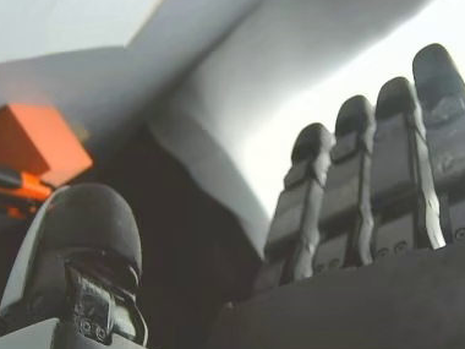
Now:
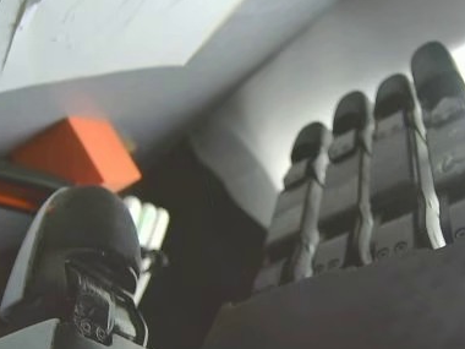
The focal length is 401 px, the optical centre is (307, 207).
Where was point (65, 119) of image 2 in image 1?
[5, 106]
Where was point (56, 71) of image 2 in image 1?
out of view
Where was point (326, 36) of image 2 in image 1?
[278, 13]
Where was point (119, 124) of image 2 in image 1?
[66, 110]
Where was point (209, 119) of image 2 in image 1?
[167, 103]
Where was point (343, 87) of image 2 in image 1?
[298, 65]
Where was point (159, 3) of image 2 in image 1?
out of view
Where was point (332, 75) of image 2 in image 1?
[286, 53]
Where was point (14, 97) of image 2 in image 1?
out of view
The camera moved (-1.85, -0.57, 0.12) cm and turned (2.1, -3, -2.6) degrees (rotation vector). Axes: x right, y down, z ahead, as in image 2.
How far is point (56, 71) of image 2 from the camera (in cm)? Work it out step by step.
Same point in image 1: out of view, so can't triangulate
Depth by eye ≈ 23.1 cm
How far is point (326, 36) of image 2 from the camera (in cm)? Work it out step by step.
Same point in image 1: (278, 13)
Lens distortion: small
Without the rotation = (278, 13) rotated by (-2.1, 3, 2.6) degrees = (308, 31)
Shift in x = 308 - 326 = -18 px
Pixels from centre = 308 - 307 = 1 px
Depth = (focal length * move right - pixels from centre * move ahead) / shift = (401 * (-1.85) - 1 * 0.12) / (-18) = (-741.85 - 0.12) / (-18) = -741.97 / (-18) = 41.2 cm
